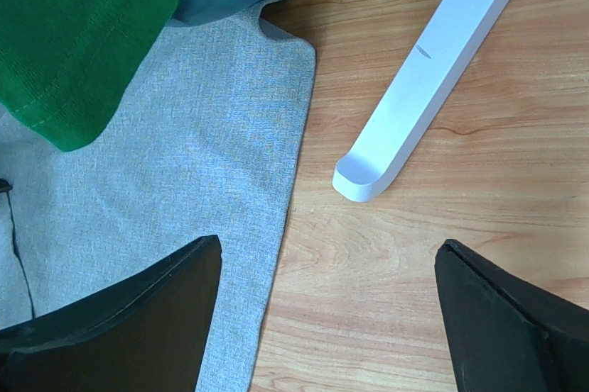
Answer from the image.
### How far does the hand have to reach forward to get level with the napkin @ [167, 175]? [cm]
18.4 cm forward.

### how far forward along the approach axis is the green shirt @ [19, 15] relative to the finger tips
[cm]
I'd say 3.0 cm.

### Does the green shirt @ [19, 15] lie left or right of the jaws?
Left!

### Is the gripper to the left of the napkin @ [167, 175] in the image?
No

